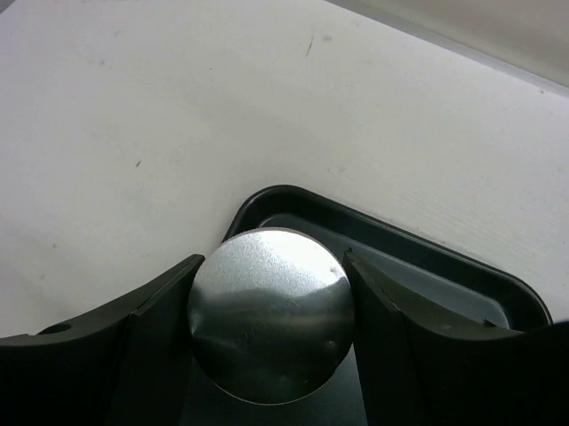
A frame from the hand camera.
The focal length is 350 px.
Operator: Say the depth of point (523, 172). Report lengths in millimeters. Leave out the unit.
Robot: 306
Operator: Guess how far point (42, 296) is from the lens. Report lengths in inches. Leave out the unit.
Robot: 10.2
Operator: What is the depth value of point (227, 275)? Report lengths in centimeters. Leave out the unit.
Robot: 11.4
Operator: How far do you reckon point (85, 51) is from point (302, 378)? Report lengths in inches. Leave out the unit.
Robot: 14.4
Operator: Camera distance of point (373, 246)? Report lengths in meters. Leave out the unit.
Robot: 0.277
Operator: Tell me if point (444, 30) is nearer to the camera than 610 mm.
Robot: Yes
